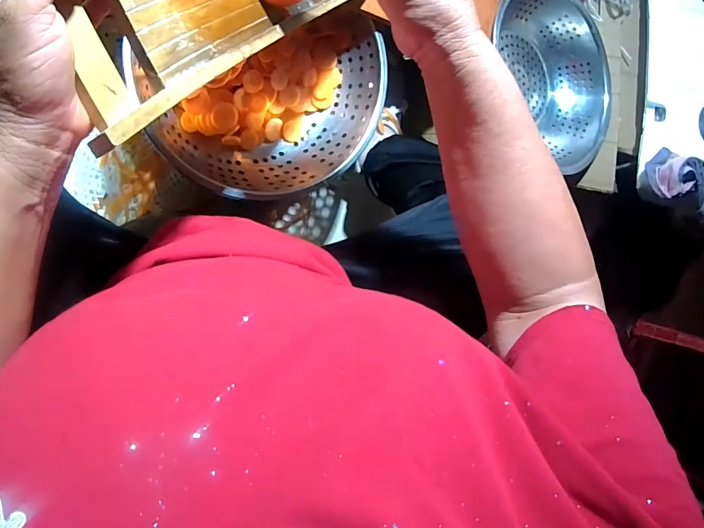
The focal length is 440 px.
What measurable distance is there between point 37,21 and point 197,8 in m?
0.127

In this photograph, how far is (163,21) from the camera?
20.9 cm

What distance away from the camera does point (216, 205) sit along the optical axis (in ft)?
2.331

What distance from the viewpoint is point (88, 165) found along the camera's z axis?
55.3 centimetres

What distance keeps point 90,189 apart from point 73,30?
1.568ft

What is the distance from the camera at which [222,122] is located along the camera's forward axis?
0.511 m

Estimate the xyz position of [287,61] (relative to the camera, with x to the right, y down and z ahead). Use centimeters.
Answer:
(-7.9, -25.2, 50.1)

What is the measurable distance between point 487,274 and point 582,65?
2.428 ft

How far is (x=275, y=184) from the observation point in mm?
523

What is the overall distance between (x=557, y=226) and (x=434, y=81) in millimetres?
128

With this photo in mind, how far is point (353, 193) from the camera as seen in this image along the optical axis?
2.770 feet

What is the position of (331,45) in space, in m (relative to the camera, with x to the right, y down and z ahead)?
(-0.025, -0.304, 0.558)

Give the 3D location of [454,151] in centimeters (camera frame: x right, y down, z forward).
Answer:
(7.2, -7.6, 28.9)

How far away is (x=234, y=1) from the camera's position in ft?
0.867

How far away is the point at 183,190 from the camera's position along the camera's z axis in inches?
26.41

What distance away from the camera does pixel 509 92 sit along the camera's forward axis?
0.251 metres

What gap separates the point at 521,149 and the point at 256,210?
57.0 cm
